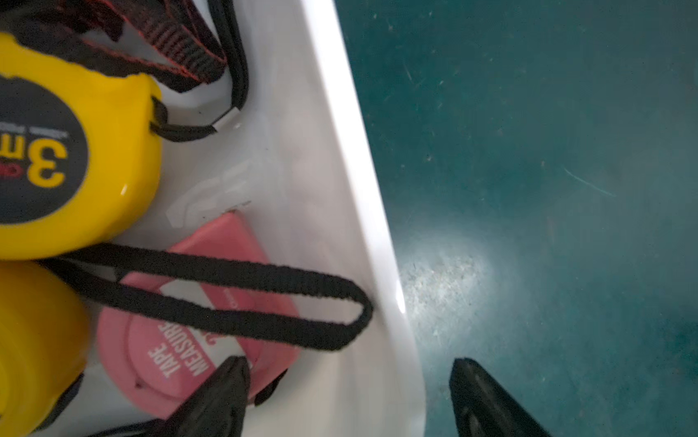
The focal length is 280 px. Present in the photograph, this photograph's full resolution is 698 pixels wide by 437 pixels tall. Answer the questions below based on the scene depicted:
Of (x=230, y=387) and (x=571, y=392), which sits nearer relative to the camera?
(x=230, y=387)

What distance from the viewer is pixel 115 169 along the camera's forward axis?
7.6 centimetres

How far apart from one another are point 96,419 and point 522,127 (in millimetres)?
215

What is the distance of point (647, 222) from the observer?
0.174 m

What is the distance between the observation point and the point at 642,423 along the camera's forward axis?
202 mm

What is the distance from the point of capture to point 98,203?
7.6 centimetres

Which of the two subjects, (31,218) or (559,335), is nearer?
(31,218)

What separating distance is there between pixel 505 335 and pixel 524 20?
15.2 cm

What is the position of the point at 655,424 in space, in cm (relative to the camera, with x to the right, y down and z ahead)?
(23.1, 14.5, 20.6)

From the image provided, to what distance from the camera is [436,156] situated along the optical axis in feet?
0.421

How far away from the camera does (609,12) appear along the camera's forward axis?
14.4cm

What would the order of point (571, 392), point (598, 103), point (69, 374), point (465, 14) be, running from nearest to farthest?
point (69, 374), point (465, 14), point (598, 103), point (571, 392)

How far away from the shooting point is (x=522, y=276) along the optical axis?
0.152 metres

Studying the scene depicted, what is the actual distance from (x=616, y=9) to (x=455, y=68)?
103mm

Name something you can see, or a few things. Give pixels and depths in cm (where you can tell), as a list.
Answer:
- green mat (560, 149): 14.7 cm
- pink tape measure (152, 355): 8.8 cm
- storage box (344, 149)

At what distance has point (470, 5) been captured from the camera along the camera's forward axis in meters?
0.123

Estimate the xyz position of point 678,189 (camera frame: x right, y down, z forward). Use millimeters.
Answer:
(214, -17, 177)

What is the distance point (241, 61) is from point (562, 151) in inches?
6.36
